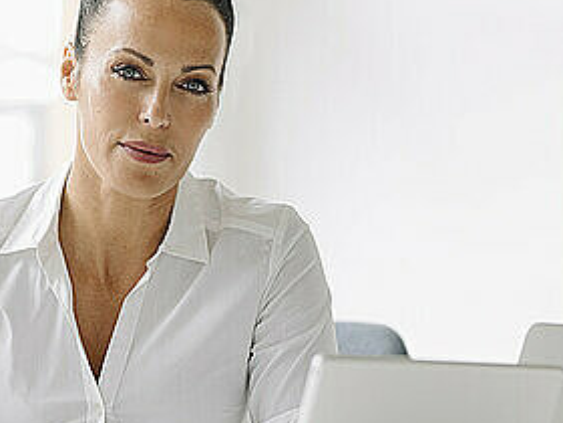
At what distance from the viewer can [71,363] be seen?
1.94 meters

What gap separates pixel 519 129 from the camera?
162 inches

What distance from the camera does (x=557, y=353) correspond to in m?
1.30

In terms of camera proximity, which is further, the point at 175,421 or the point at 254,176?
the point at 254,176

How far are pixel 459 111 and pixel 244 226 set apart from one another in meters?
2.26

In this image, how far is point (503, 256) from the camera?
4125 millimetres

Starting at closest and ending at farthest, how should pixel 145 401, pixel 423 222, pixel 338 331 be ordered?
1. pixel 145 401
2. pixel 338 331
3. pixel 423 222

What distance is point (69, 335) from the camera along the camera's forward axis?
1.94 metres

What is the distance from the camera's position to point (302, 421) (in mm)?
1111

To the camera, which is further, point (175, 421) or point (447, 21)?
point (447, 21)

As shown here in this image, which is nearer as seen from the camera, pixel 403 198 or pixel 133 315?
pixel 133 315

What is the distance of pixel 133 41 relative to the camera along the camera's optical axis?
1954mm

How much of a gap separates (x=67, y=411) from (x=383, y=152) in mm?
2468

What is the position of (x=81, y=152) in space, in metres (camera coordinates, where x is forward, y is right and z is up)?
(2.02, -0.25, 0.08)

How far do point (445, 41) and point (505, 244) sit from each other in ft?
1.89

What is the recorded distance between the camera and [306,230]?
2.06 metres

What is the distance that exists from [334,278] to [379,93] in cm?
52

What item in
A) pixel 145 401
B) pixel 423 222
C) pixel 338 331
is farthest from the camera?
pixel 423 222

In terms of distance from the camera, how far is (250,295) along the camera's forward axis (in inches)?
78.3

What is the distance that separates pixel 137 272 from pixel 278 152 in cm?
246

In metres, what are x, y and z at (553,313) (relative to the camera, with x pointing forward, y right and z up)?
(4.04, 0.69, -0.26)

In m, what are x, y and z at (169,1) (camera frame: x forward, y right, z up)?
(1.98, -0.14, 0.26)

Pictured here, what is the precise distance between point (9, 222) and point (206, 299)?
0.89 feet
